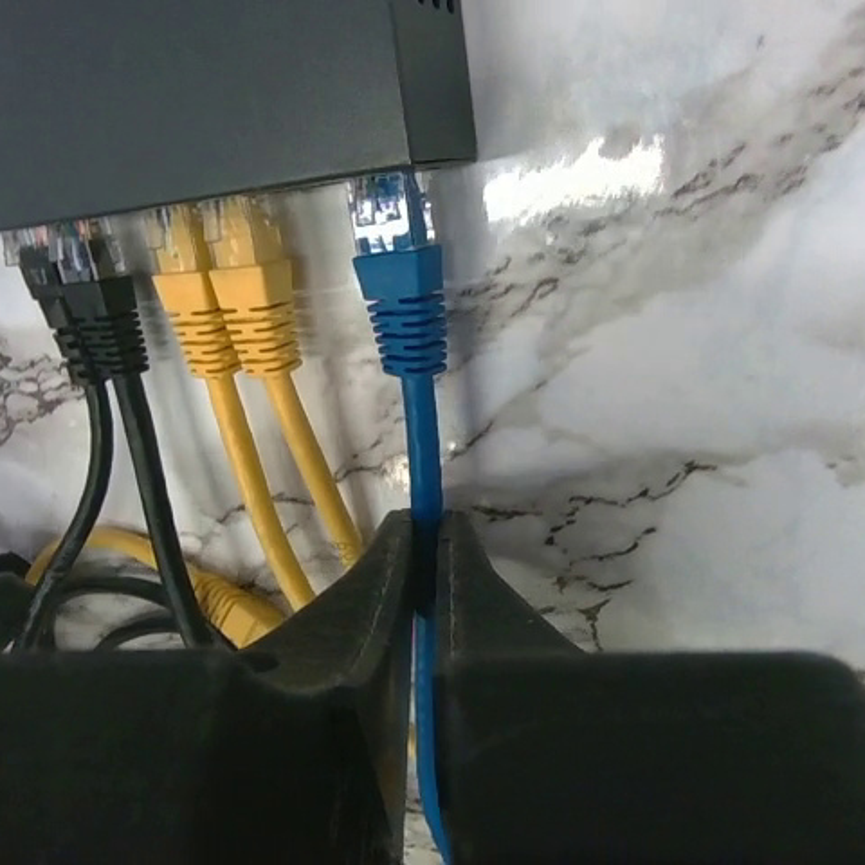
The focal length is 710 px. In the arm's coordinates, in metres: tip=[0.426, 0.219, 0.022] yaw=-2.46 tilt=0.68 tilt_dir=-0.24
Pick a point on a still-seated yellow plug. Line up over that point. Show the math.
Still-seated yellow plug: pixel (251, 278)
Where the gripper would land: (441, 519)
Offset right in the image: about -0.028 m
Offset up in the image: about 0.053 m
Image right, in the arm's axes = (cos(yaw), sin(yaw)) = (cos(-2.46), sin(-2.46)) = (-0.777, -0.630)
Image up, in the arm's axes = (-sin(yaw), cos(yaw)) = (0.630, -0.777)
Move = offset right * image right + offset up * image up = -0.028 * (-0.777, -0.630) + 0.053 * (0.630, -0.777) = (0.055, -0.024) m
New position = tip + move = (0.426, 0.219) + (0.055, -0.024) = (0.481, 0.195) m
Length of the move = sqrt(0.055^2 + (-0.024)^2) = 0.060 m
Lined up already (within 0.02 m)? 0.060 >= 0.02, so no
